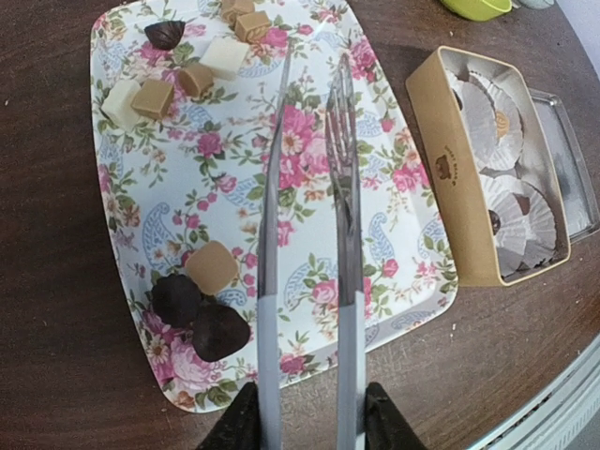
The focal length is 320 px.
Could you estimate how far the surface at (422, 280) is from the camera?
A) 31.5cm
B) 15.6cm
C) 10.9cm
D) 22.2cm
D) 22.2cm

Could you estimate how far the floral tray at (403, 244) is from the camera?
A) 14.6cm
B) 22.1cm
B) 22.1cm

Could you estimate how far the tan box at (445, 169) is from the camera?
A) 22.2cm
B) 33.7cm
A) 22.2cm

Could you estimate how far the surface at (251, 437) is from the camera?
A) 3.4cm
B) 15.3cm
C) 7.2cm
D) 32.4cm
C) 7.2cm

